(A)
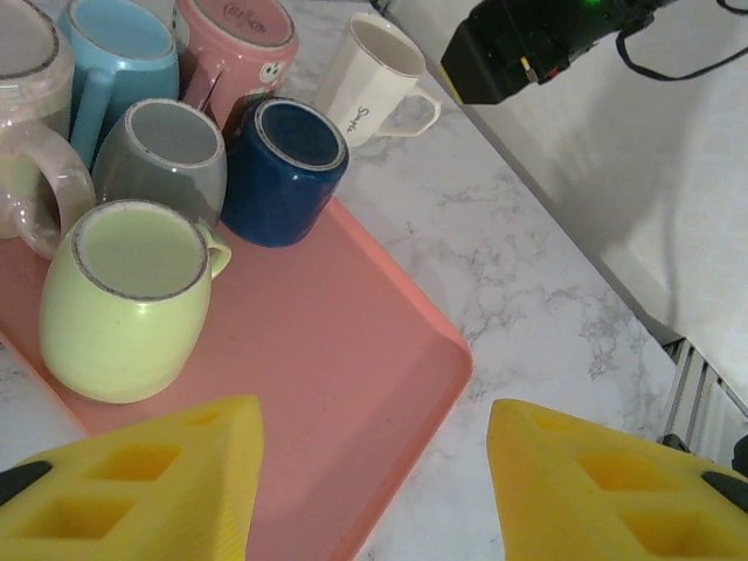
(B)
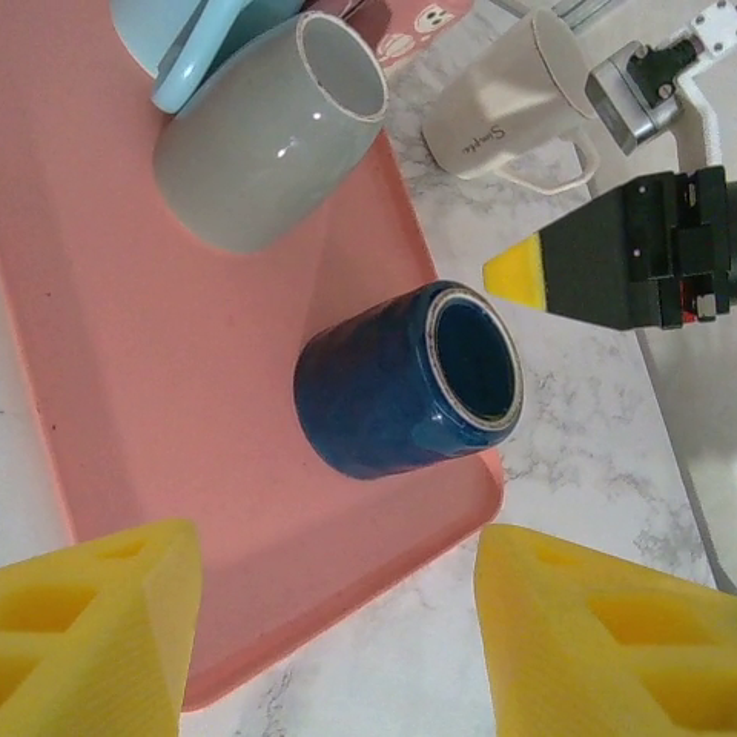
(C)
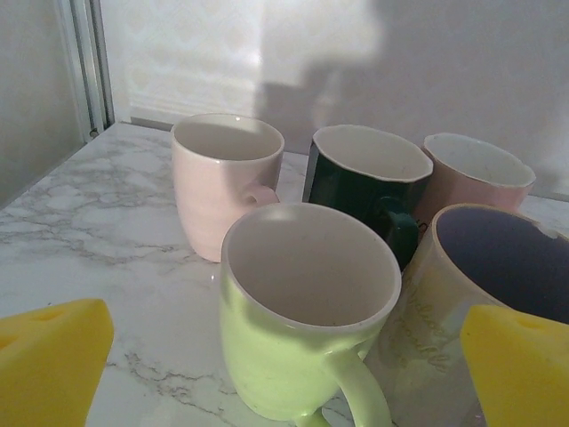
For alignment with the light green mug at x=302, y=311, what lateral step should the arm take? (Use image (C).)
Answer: Right by 1.0 cm
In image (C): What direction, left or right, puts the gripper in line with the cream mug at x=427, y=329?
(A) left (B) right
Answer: (B)
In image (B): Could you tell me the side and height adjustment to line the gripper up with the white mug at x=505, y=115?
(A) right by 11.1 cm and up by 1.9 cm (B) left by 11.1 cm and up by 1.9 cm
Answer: (A)
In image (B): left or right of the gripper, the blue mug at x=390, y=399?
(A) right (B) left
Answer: (A)
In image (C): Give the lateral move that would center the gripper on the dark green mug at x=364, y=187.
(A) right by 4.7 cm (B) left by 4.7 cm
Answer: (A)
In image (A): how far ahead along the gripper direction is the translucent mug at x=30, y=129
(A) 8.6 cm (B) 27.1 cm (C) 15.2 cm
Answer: (C)
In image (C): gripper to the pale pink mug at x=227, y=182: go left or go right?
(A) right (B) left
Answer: (B)
